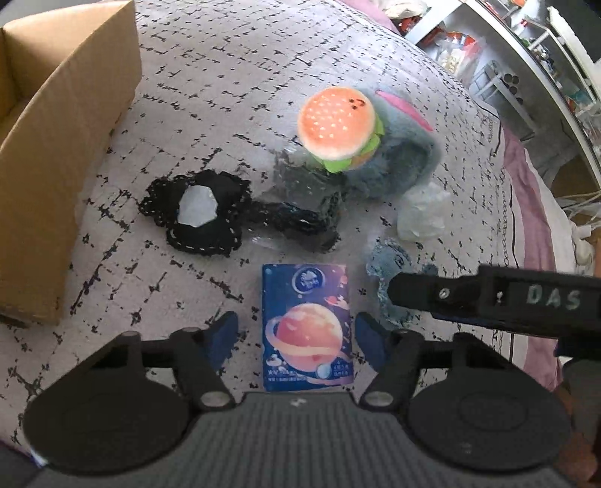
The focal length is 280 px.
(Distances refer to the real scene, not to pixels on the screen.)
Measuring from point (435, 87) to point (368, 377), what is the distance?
1.587 feet

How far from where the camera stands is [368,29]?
41.3 centimetres

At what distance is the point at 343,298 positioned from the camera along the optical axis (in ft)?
0.494

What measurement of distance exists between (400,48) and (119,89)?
0.512 meters

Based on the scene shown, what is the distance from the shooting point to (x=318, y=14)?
36.3 centimetres

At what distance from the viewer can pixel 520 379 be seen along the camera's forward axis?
0.053 meters

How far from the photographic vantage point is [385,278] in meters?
0.172

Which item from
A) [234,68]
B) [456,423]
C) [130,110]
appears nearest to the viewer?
[456,423]

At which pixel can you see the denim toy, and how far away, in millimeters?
(387, 259), 179 millimeters

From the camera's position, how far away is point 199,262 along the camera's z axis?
15.9 cm

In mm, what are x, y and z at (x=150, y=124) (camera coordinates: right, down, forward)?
(-116, -99, 182)

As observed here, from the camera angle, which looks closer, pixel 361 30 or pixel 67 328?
pixel 67 328

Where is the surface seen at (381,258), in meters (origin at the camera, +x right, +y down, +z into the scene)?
(0.055, 0.005, 0.178)

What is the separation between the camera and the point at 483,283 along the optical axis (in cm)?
8.0

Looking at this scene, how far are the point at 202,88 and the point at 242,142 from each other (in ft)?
0.258

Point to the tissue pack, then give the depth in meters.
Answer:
(308, 327), 0.139 meters

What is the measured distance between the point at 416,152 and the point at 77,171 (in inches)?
8.61

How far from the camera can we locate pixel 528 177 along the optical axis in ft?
1.387

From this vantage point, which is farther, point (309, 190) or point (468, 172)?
point (468, 172)
